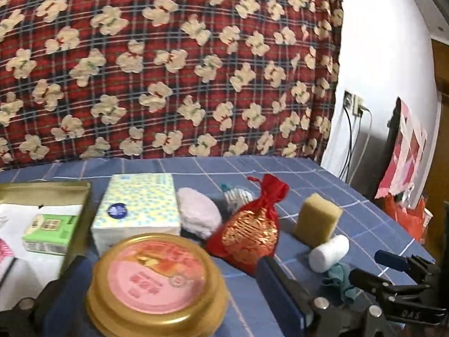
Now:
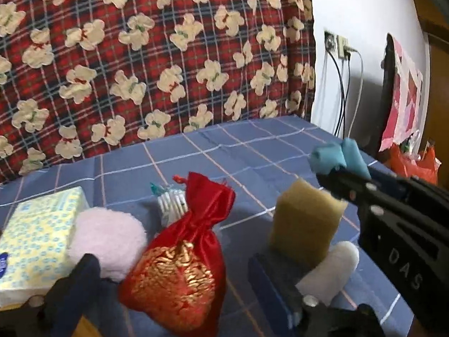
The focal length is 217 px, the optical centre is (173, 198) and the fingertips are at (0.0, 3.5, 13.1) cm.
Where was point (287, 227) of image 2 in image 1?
[307, 219]
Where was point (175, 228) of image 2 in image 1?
[255, 202]
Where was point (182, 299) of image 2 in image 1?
[260, 240]
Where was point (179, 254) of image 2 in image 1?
[259, 214]
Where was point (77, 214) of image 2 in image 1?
[177, 189]
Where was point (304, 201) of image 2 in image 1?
[319, 204]
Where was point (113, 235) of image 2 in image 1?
[206, 205]
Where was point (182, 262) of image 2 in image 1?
[261, 218]
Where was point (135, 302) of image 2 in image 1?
[223, 245]
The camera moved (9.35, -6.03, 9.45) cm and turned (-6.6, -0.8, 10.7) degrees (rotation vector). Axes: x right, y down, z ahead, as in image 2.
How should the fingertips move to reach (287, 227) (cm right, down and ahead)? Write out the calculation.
Match in image 1: (307, 219)
Lens distortion: too large to triangulate
Estimated depth: about 16.4 cm
Right of the camera: about 9.6 cm
Down from the camera: about 2.5 cm
From the fingertips = (right, down, depth) - fingertips = (9.6, 2.5, 16.4) - (0.0, 3.5, 13.1) = (9.6, -1.0, 3.3) cm
Between the fingers? no
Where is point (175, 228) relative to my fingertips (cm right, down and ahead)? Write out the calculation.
Match in image 1: (255, 202)
Lens distortion: too large to triangulate
Estimated depth: about 14.2 cm
Right of the camera = (x - centre x) * depth / focal length = (175 - 173) * 14.2 / 217 = 0.1 cm
Down from the camera = (y - centre y) * depth / focal length = (228 - 198) * 14.2 / 217 = 2.0 cm
From the fingertips = (right, down, depth) - fingertips = (0.1, 2.0, 14.2) - (0.0, 3.5, 13.1) = (0.1, -1.5, 1.1) cm
Between the fingers? no
